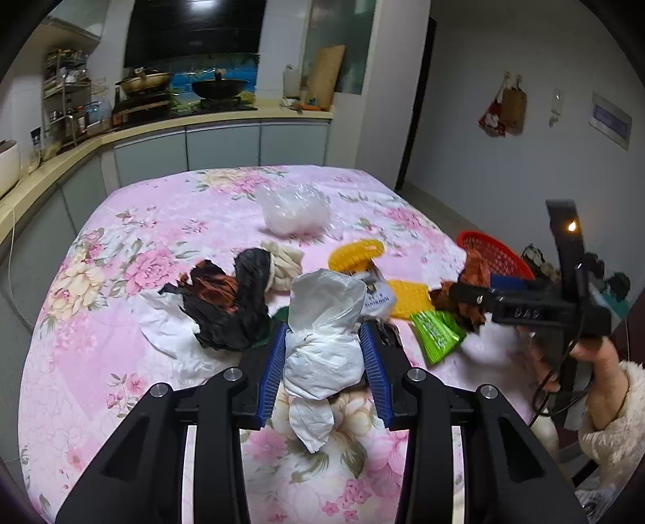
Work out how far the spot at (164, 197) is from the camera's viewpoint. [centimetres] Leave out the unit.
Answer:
38.1
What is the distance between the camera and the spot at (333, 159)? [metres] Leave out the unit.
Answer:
1.252
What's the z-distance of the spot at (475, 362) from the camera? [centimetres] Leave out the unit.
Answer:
20.7
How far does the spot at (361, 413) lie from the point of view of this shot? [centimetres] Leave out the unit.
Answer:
16.6
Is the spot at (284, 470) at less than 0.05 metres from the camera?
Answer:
No
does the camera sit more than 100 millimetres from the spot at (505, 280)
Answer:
Yes
